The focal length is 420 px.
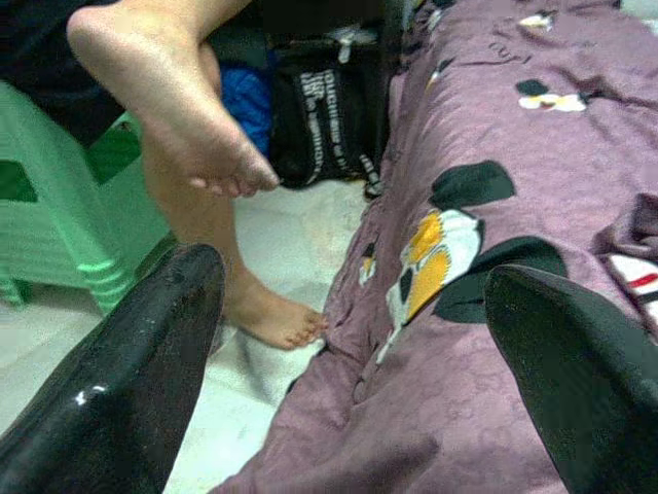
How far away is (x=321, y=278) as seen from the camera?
92.7 centimetres

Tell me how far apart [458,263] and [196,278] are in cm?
30.9

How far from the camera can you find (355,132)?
1.150m

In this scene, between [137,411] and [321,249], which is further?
[321,249]

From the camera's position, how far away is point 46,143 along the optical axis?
0.634 m

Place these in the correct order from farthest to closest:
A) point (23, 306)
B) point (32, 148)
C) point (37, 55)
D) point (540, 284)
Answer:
point (23, 306) → point (32, 148) → point (37, 55) → point (540, 284)

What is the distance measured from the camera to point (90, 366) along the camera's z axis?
0.188ft

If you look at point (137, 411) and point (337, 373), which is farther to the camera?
point (337, 373)

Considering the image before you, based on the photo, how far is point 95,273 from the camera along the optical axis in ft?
2.468

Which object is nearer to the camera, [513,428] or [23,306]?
[513,428]

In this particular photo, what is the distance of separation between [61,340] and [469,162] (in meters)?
0.821

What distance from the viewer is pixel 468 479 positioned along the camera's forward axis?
20.5 centimetres

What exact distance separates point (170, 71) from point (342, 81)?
747 millimetres

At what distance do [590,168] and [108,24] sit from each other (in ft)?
1.664

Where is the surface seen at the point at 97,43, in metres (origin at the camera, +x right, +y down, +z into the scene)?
(-0.222, -0.191, 0.394)

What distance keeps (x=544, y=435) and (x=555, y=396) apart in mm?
11

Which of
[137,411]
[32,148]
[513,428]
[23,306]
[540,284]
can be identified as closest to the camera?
[137,411]

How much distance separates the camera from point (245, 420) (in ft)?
2.260

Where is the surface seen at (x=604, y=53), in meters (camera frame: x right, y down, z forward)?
(0.509, -0.359, 0.778)

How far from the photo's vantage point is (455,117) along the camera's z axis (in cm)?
59.7

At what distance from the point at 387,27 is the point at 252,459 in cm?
94.0

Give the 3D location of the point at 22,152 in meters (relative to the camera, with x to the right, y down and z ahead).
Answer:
(-0.480, -0.144, 0.647)

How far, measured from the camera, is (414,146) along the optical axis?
0.684 metres
